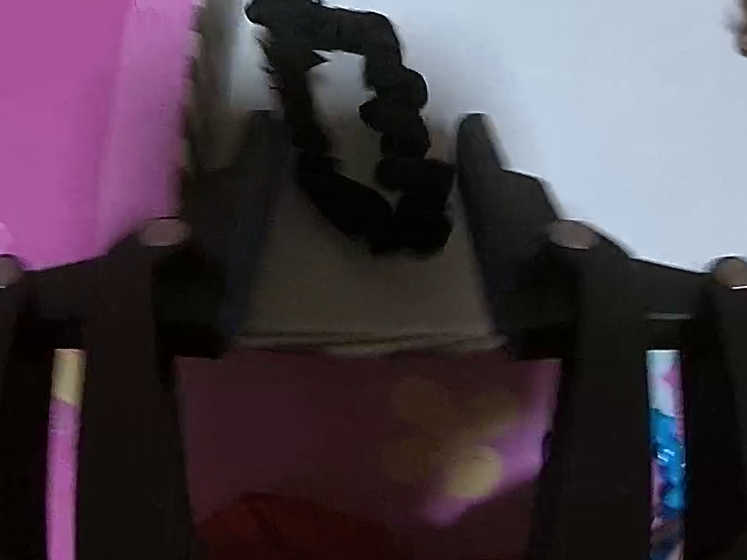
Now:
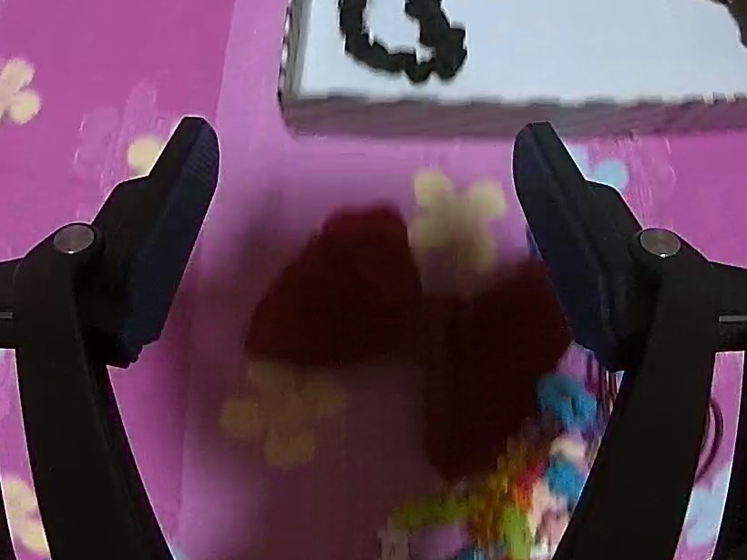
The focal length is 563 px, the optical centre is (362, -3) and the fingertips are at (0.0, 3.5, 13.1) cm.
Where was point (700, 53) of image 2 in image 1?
out of view
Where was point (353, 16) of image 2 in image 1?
[292, 130]
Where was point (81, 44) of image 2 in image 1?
out of view
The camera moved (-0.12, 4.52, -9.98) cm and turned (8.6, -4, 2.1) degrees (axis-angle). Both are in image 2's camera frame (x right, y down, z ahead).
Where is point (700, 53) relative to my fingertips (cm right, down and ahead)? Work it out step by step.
Same point in image 1: out of view, so can't triangulate
Depth by eye ≈ 23.4 cm
Right of the camera ≈ 16.2 cm
Down from the camera ≈ 2.7 cm
Offset = (right, down, depth) − fingertips = (16.2, 2.7, 23.4) − (0.0, 3.5, 13.1) = (16.2, -0.8, 10.3) cm
Would the fingertips close on that exact spot? no
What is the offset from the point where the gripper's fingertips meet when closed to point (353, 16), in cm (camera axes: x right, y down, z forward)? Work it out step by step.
Same point in image 1: (292, 130)
Lens distortion: small
Corrected for the turn = (292, 130) rotated by (-8.6, 4, -2.1) degrees = (336, 224)
Shift in y = 224 − 16 = 208 px
Pixels from centre = 224 − (-3) = 227 px
Depth = (focal length × move down − pixels from centre × move ahead) ÷ shift = (563 × 4.52 − 227 × (-9.98)) ÷ 208 = (2544.76 − (-2265.46)) ÷ 208 = 4810.22 ÷ 208 = 23.1 cm
Right of the camera = (x − centre x) × depth ÷ focal length = (353 − 362) × 23.1 ÷ 563 = -0.4 cm
Down from the camera = (y − centre y) × depth ÷ focal length = (16 − (-3)) × 23.1 ÷ 563 = 0.8 cm
Offset = (right, down, depth) − fingertips = (-0.4, 0.8, 23.1) − (0.0, 3.5, 13.1) = (-0.4, -2.7, 10.0) cm
Would the fingertips close on that exact spot? no
